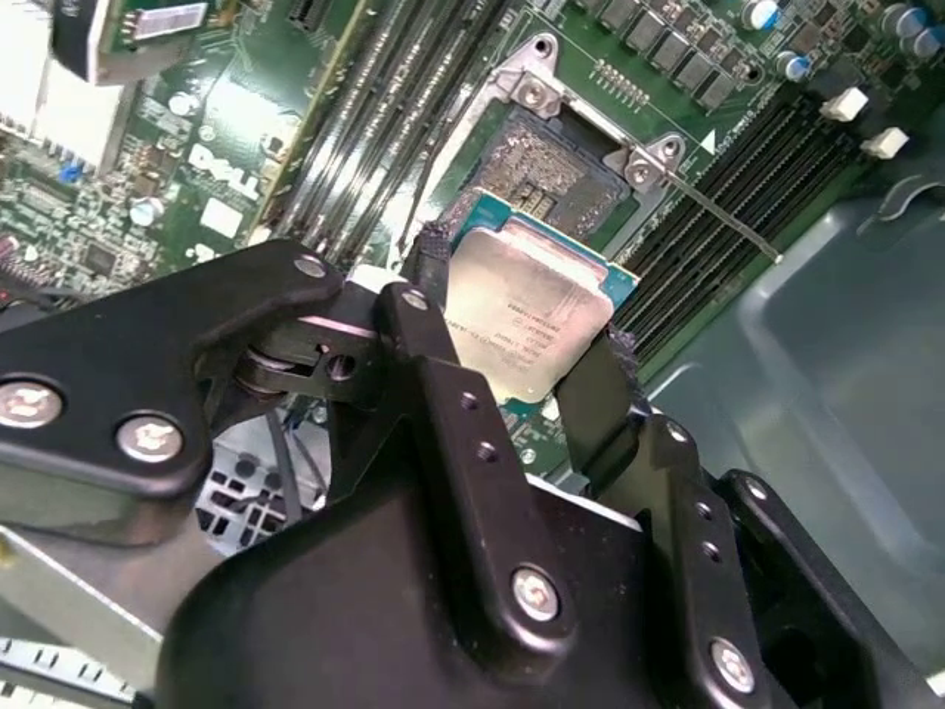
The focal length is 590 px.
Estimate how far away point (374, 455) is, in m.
0.09
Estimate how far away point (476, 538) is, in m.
0.06
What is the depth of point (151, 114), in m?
0.20
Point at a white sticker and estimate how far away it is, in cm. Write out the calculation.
Pixel: (222, 217)
Edge pixels: (204, 209), (238, 226)
Apparent size = sqrt((238 - 204)^2 + (226 - 209)^2) = 38 px
True size: about 1.4 cm
Distance = focal length * true size / apparent size = 590 * 1.4 / 38 = 21.7 cm
